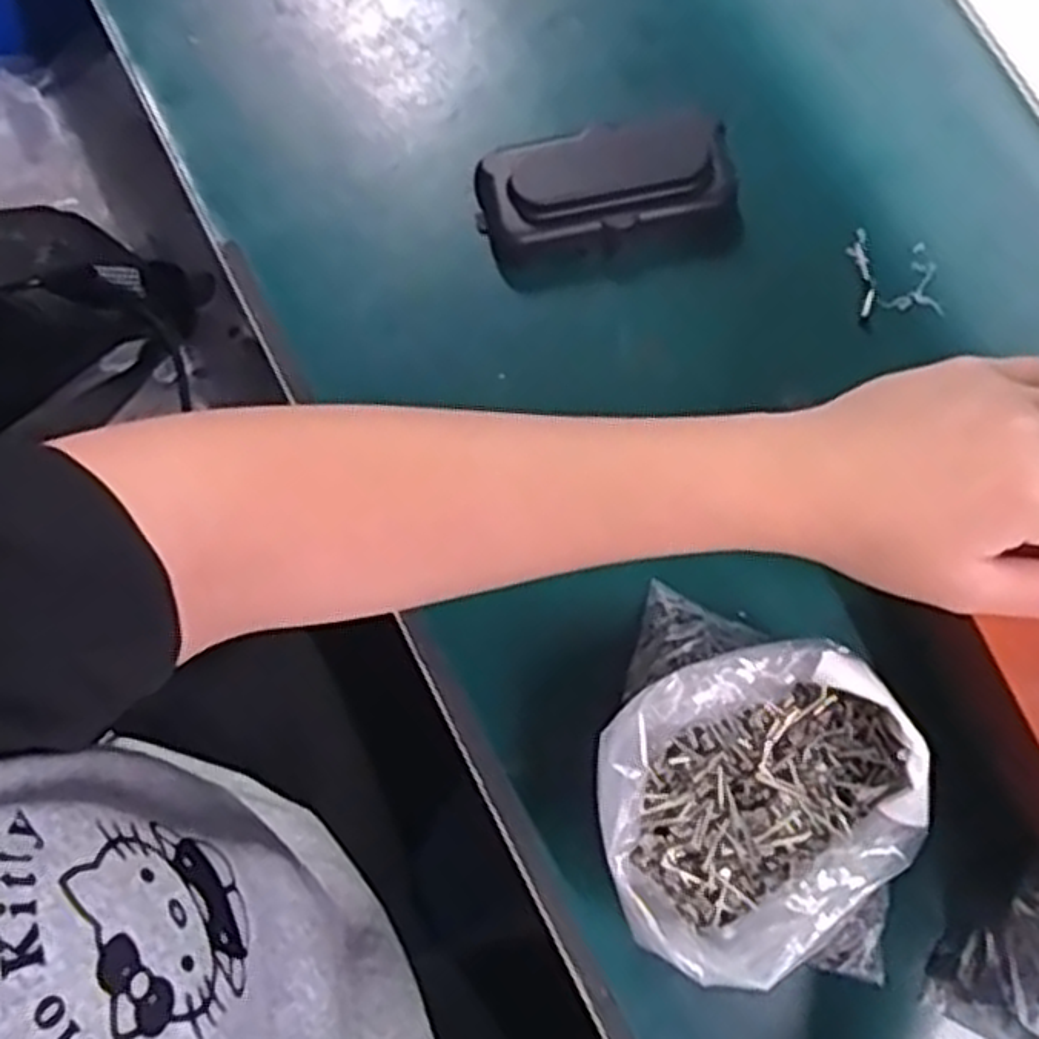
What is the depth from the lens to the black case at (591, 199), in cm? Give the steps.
Opposite edges: (478, 227), (736, 175)
True size across the line of sight ≈ 11.3 cm
Size in the image = √((736 − 478)² + (227 − 175)²) = 263 px
Focal length ≈ 1040 px
Depth = focal length × true size / size in the image = 1040 × 11.3 / 263 = 44.7 cm
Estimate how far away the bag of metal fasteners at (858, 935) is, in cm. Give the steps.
Opposite edges: (640, 615), (885, 965)
True size across the line of sight ≈ 15.2 cm
Size in the image = √((885 − 640)² + (965 − 615)²) = 427 px
Depth = focal length × true size / size in the image = 1040 × 15.2 / 427 = 37.0 cm
